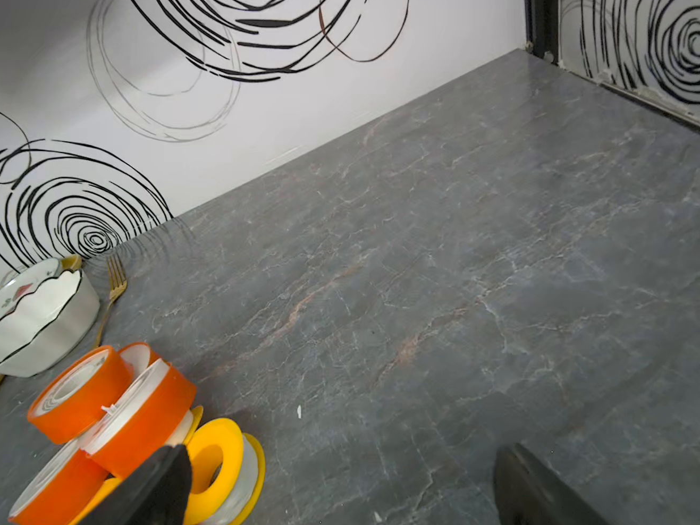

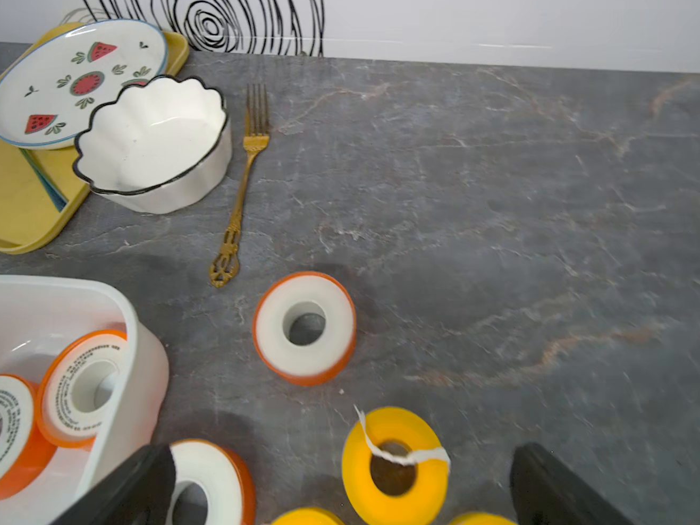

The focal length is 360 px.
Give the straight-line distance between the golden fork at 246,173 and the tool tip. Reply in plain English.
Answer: The gap from the gripper tips to the golden fork at 246,173 is around 0.288 m.
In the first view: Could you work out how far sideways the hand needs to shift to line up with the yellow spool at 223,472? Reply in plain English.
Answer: The arm's lateral step to align the jaws with the yellow spool at 223,472 is 0.072 m to the left.
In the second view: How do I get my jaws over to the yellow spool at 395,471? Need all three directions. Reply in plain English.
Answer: Relative to the jaws and in their own frame, the yellow spool at 395,471 is 0.032 m to the right, 0.118 m down and 0.078 m forward.
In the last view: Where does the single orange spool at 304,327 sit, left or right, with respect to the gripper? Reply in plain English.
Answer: Aligning the TCP with the single orange spool at 304,327 requires a shift to the left.
